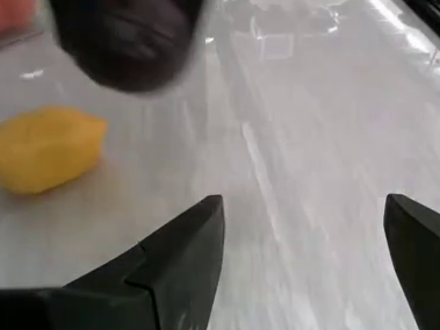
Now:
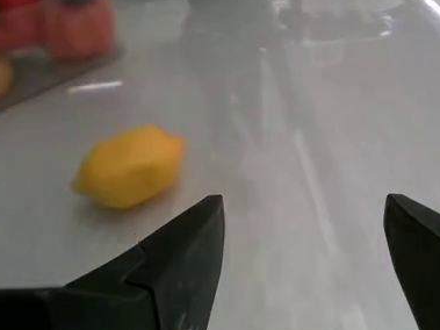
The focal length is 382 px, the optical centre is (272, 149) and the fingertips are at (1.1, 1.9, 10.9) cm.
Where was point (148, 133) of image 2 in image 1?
[62, 112]
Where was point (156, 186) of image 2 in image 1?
[72, 170]
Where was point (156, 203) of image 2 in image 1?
[69, 189]
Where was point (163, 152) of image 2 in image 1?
[81, 133]
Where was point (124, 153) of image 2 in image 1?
[35, 134]
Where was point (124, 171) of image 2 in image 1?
[36, 153]
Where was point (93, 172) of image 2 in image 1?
out of view
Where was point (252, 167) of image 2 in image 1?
[194, 157]
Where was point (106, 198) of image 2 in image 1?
[12, 182]
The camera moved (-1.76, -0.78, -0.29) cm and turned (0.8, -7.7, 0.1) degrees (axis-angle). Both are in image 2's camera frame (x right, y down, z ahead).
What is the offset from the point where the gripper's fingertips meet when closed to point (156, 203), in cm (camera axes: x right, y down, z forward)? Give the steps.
Same point in image 1: (69, 189)
Lens distortion: small, but the shift is too small to rely on once the turn is undone
Depth by eye ≈ 27.4 cm
Right of the camera = (x - centre x) · depth / focal length = (156 - 272) · 27.4 / 382 = -8.3 cm
Down from the camera = (y - centre y) · depth / focal length = (203 - 149) · 27.4 / 382 = 3.9 cm
Offset = (right, down, depth) - fingertips = (-8.3, 3.9, 27.4) - (1.1, 1.9, 10.9) = (-9.4, 2.0, 16.5) cm
Would closing now pinch that exact spot? no
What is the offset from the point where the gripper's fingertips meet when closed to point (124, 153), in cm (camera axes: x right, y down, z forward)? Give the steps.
Same point in image 1: (35, 134)
Lens distortion: small, but the shift is too small to rely on once the turn is undone
Depth by eye ≈ 24.5 cm
Right of the camera = (x - centre x) · depth / focal length = (124 - 272) · 24.5 / 382 = -9.5 cm
Down from the camera = (y - centre y) · depth / focal length = (153 - 149) · 24.5 / 382 = 0.3 cm
Offset = (right, down, depth) - fingertips = (-9.5, 0.3, 24.5) - (1.1, 1.9, 10.9) = (-10.6, -1.6, 13.6) cm
Would closing now pinch that exact spot? no
